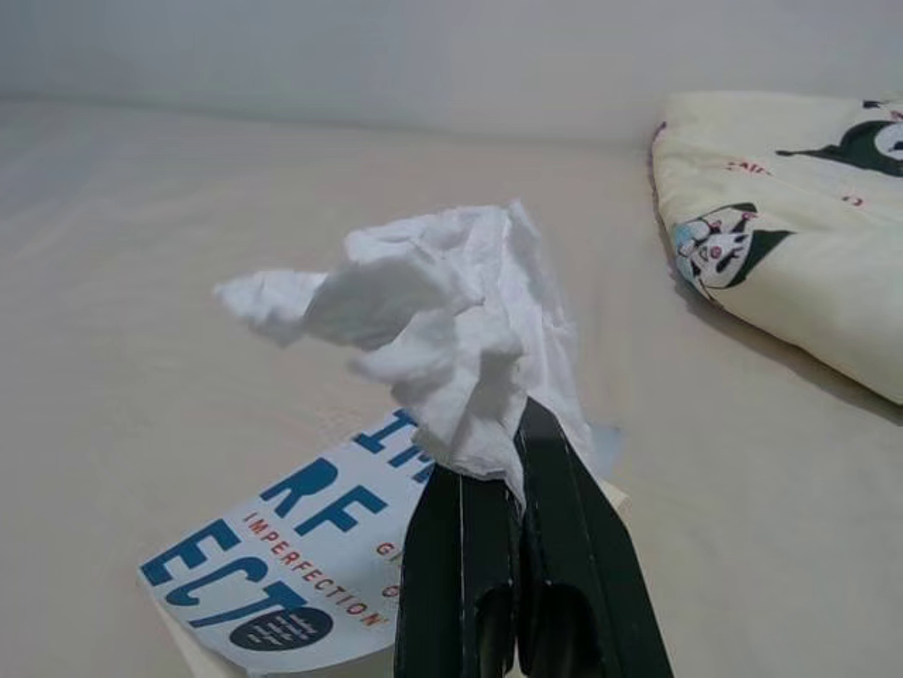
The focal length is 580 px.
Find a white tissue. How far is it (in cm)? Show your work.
Position in the image: (446, 297)
Opposite edges: (364, 229), (460, 470)
Apparent span = sqrt((460 - 364)^2 + (470 - 229)^2) = 259 px
Real span: about 3.5 cm
Distance from the camera = focal length * real span / apparent span = 580 * 3.5 / 259 = 7.8 cm
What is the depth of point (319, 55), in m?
0.868
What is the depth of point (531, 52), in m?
0.825
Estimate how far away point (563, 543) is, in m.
0.069
